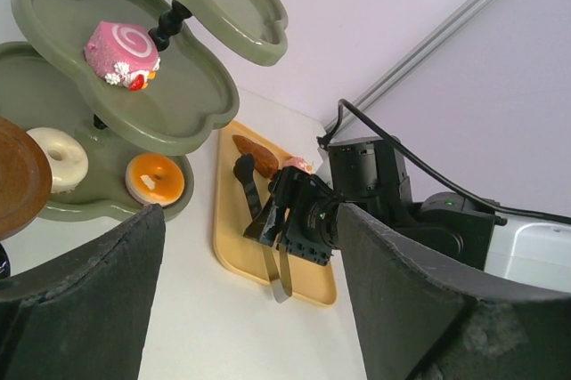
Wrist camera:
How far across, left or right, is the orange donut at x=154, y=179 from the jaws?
11.4 cm left

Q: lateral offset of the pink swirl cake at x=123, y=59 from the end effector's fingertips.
11.0 cm left

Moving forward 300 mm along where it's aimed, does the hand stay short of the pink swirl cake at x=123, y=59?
no

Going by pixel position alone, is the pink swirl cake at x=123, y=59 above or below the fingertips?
above

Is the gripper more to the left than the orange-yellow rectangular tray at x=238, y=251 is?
no

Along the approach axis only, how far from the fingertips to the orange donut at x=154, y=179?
19.2 cm

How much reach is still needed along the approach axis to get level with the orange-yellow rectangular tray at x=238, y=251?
15.6 cm

